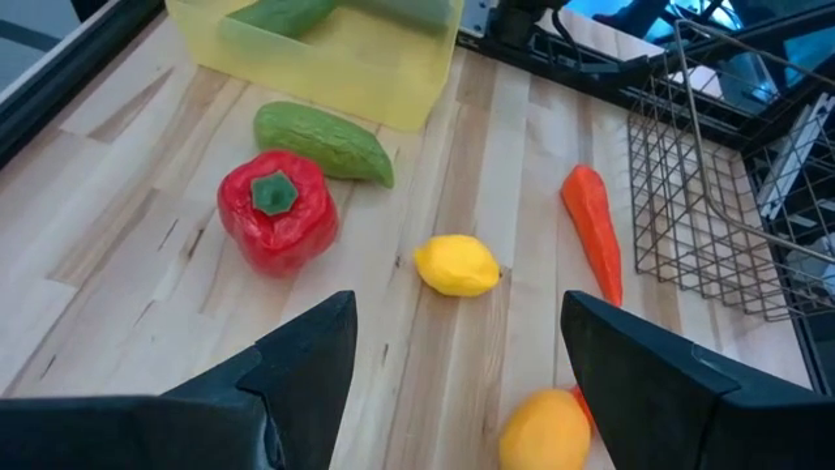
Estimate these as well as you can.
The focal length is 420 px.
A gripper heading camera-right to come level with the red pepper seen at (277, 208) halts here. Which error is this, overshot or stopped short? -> overshot
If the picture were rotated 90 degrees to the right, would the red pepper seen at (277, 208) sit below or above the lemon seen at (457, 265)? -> above
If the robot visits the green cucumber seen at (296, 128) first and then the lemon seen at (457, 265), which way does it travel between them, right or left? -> right
